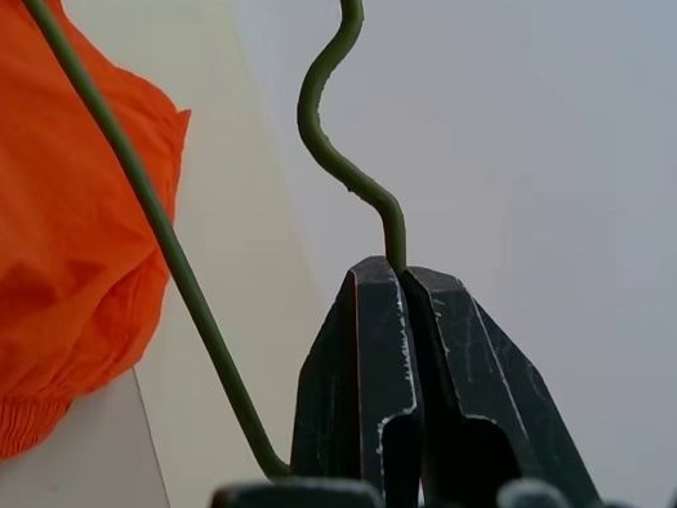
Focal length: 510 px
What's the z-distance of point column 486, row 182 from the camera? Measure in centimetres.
About 53.0 centimetres
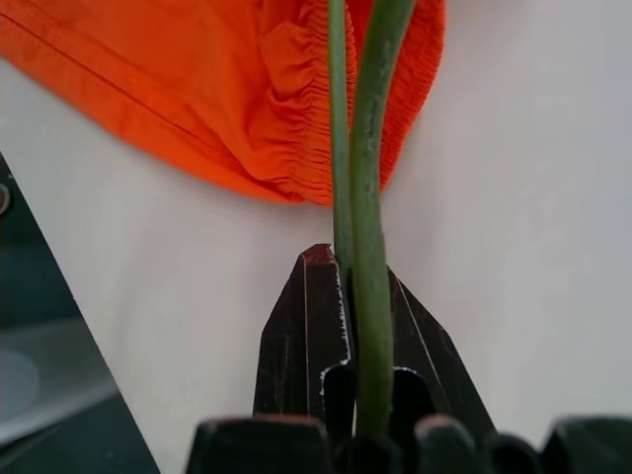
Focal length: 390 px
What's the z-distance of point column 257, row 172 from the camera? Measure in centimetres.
About 16.7 centimetres
